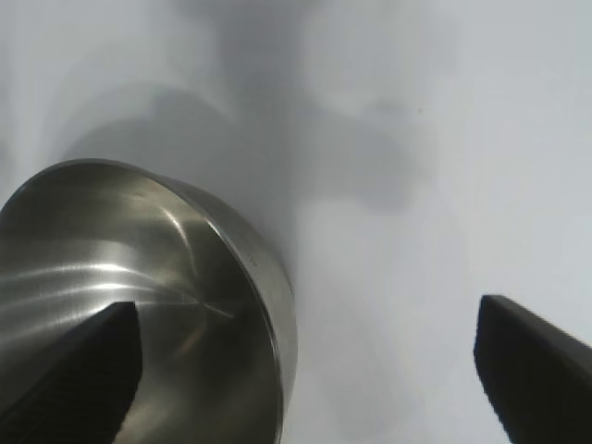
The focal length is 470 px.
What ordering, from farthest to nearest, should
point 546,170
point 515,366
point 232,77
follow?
point 232,77
point 546,170
point 515,366

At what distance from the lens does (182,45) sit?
1.011ft

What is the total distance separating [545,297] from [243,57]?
0.715 ft

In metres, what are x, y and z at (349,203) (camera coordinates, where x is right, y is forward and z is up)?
(0.029, 0.277, 0.004)

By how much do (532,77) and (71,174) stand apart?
238mm

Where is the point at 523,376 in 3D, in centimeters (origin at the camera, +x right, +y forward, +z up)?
(4.7, 10.0, -3.4)

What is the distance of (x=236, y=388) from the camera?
0.29 metres

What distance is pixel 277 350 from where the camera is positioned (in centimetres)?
21.0

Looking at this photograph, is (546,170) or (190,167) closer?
(546,170)

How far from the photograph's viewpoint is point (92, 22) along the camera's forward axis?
33.2 cm

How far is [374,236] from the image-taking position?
27.3 centimetres

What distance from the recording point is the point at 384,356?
0.28m

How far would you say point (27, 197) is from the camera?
0.790ft

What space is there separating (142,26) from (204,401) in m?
0.24

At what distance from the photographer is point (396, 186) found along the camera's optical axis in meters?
0.27

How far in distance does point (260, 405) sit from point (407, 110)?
184mm

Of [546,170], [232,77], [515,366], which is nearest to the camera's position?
[515,366]

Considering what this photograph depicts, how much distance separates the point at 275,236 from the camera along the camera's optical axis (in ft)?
0.96

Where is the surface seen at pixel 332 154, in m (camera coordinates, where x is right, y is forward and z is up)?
(0.020, 0.279, 0.034)

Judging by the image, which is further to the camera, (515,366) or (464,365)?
(464,365)

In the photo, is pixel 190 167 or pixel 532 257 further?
pixel 190 167

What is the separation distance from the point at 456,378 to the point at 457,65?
0.558 feet

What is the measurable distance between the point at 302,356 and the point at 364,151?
0.430ft
